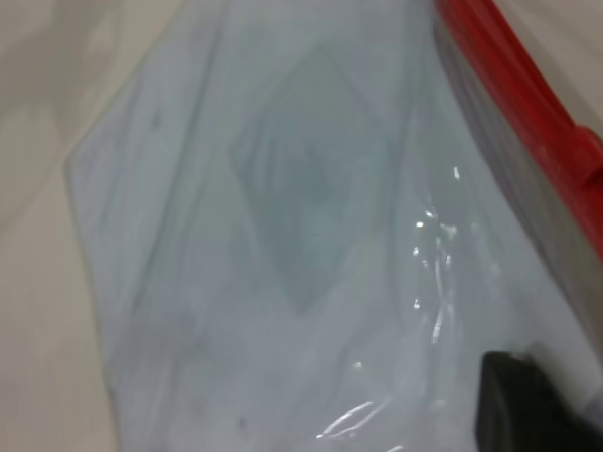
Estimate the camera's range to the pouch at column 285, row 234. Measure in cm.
23.5 centimeters
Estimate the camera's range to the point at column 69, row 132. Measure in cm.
39.2 centimeters
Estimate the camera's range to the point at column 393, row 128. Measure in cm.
21.3 centimeters
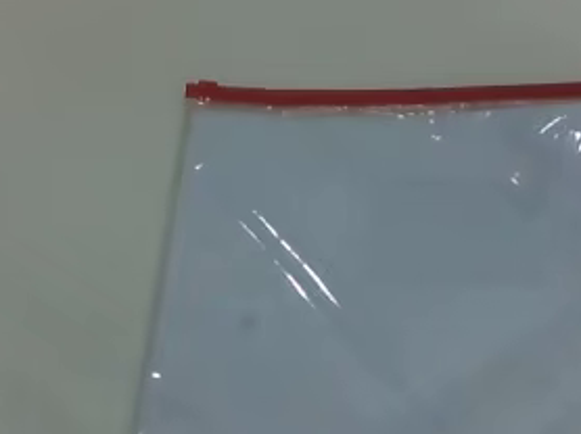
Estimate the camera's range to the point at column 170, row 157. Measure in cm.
74.2 centimeters
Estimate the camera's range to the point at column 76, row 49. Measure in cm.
79.2 centimeters
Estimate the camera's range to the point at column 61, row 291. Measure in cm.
70.4 centimeters
